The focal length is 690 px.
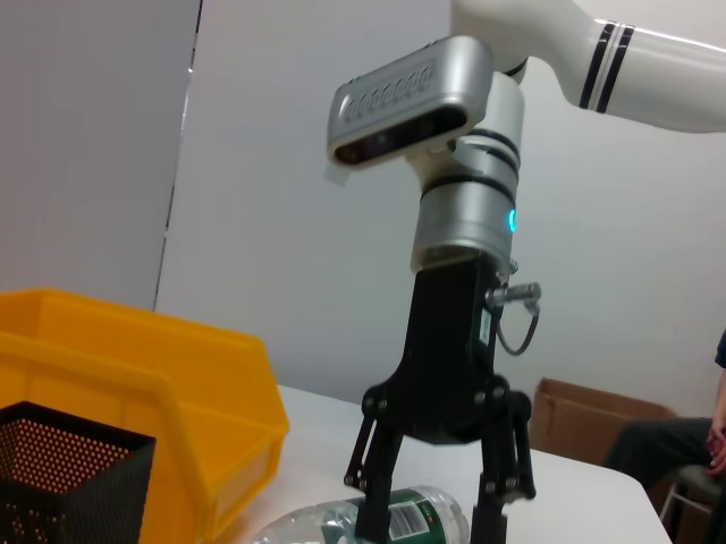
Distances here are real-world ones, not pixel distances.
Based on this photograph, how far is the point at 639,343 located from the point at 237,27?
1.866 metres

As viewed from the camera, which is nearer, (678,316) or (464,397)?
(464,397)

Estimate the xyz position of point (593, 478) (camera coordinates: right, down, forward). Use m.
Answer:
(0.241, 0.206, 0.706)

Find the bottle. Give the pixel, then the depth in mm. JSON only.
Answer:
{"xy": [396, 520], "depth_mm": 400}

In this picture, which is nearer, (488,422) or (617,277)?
(488,422)

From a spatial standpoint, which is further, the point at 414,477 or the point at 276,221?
the point at 276,221

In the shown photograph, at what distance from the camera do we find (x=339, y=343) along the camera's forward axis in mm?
883

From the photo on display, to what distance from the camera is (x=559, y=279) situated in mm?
2265

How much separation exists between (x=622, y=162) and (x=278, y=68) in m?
1.639

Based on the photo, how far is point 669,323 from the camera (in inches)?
88.97

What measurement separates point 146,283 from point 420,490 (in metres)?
0.535

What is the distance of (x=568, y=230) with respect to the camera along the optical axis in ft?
7.340

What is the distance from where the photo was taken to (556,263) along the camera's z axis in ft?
7.400

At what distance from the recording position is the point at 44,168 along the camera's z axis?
629 millimetres

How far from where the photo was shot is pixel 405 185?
861 mm

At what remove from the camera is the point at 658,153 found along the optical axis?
7.167 feet

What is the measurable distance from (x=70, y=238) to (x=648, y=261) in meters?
1.964

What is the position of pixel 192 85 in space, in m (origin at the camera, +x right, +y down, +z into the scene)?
(-0.201, -0.235, 0.856)

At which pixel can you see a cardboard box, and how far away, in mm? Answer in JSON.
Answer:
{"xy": [585, 421], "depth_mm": 2205}
